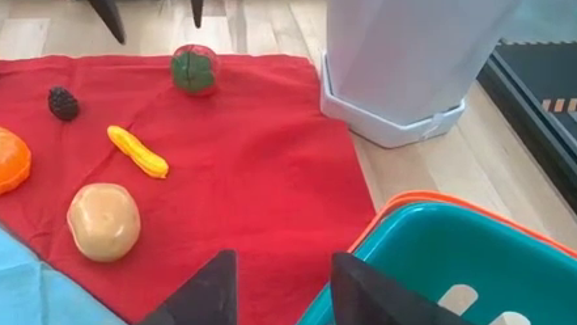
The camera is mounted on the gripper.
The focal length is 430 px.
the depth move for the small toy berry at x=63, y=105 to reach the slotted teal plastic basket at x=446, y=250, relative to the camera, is closer
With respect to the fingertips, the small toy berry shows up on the left side of the frame.
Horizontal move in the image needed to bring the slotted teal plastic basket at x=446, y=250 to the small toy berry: left.
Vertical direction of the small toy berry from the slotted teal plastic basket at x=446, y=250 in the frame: up
